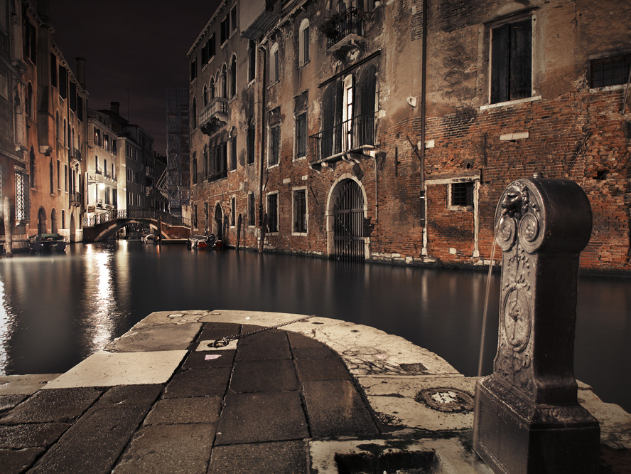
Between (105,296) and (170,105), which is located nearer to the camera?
(105,296)

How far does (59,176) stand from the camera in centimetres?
2725

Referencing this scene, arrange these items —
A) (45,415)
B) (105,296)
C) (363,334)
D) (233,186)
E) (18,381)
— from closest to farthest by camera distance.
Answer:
(45,415)
(18,381)
(363,334)
(105,296)
(233,186)

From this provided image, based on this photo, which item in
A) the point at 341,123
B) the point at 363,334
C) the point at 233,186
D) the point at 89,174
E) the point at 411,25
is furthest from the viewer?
the point at 89,174

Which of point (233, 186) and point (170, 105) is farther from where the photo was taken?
point (170, 105)

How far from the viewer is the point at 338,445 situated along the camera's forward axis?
190 centimetres

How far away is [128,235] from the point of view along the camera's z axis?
45708 mm

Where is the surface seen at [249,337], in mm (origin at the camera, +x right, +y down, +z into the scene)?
(-696, 1053, 4061)

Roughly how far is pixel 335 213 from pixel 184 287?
813cm

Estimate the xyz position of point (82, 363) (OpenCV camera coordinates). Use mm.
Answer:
(-1922, 1041, 3199)

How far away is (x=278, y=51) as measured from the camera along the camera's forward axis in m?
18.4

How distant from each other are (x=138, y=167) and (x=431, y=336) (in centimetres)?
5518

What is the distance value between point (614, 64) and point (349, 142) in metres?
7.52

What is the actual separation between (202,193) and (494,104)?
22.6 m

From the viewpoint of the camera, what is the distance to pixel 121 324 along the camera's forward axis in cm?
488

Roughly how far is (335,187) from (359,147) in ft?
8.03

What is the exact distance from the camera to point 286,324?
15.2 feet

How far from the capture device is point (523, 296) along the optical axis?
180 centimetres

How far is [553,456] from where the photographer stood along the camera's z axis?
161 centimetres

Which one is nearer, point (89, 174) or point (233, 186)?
point (233, 186)

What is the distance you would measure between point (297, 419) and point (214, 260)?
1318cm

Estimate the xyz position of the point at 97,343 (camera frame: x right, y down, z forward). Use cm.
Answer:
(-226, 110, 402)

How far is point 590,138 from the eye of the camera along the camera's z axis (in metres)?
9.28
